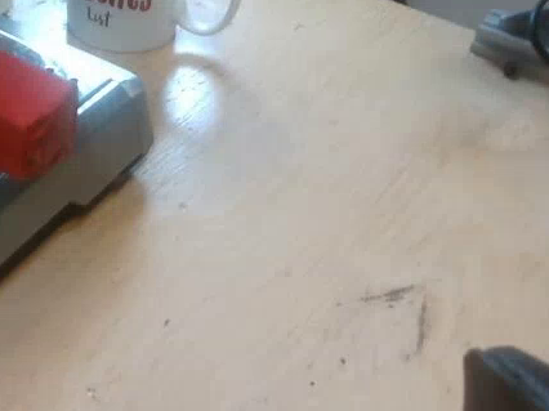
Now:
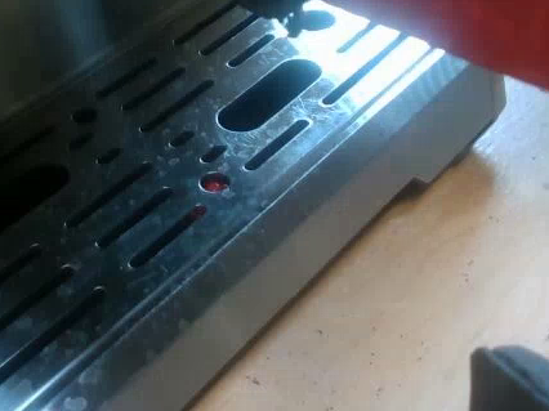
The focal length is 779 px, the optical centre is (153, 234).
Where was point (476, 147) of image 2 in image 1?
[134, 174]
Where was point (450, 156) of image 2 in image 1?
[105, 183]
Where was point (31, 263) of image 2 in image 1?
out of view
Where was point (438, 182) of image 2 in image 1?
[101, 203]
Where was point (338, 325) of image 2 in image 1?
[7, 322]
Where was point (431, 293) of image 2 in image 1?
[84, 293]
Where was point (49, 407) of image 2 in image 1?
out of view
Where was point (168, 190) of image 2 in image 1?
out of view
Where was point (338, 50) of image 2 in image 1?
hidden
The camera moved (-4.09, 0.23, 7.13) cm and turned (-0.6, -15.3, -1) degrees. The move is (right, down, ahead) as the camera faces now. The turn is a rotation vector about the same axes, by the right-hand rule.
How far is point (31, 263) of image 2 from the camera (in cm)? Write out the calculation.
Same point in image 1: out of view, so can't triangulate
Estimated depth ≈ 26.4 cm
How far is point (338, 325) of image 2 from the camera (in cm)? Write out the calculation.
Same point in image 1: (7, 322)
Lens distortion: small
Without the rotation = (7, 322) rotated by (0.6, 15.3, 1) degrees = (215, 312)
Disparity in x = 215 − 338 = -123 px
Pixels from centre = 215 − 153 = 62 px
Depth = (focal length × move right − pixels from centre × move ahead) ÷ disparity = (779 × (-4.09) − 62 × 7.13) ÷ (-123) = (-3186.11 − 442.06) ÷ (-123) = -3628.17 ÷ (-123) = 29.5 cm
